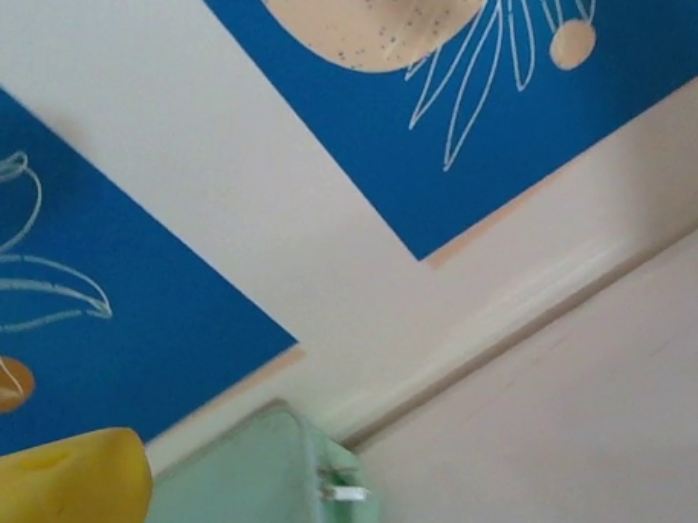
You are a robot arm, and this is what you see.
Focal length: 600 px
Q1. In end-effector terms, how much left/right and up/down until the tool tip points at the pale green box at x=246, y=511?
A1. 15.4 cm to the left, 32.8 cm down

Q2. Determine the axial distance between the fingertips and the pale green box at x=246, y=511.
A2. 25.9 cm

